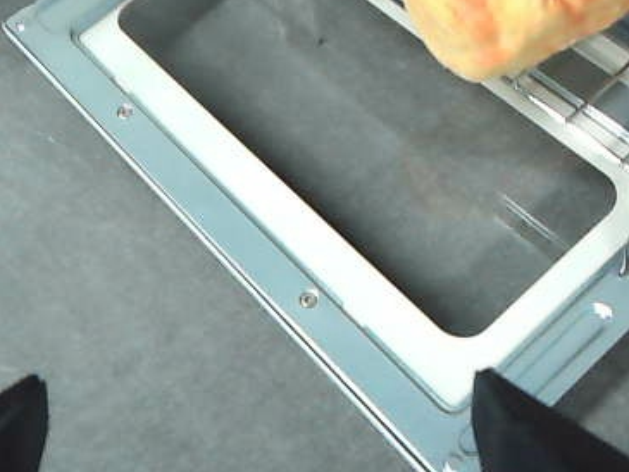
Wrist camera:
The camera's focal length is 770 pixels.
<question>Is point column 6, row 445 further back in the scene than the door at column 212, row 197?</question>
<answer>no</answer>
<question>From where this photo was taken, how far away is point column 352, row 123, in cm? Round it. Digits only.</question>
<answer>37</answer>
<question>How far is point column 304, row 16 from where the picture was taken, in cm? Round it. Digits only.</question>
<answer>40</answer>
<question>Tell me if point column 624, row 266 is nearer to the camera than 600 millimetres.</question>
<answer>yes</answer>
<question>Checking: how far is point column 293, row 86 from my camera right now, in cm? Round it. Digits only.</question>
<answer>38</answer>
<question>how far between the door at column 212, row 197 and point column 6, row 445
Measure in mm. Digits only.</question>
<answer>216</answer>
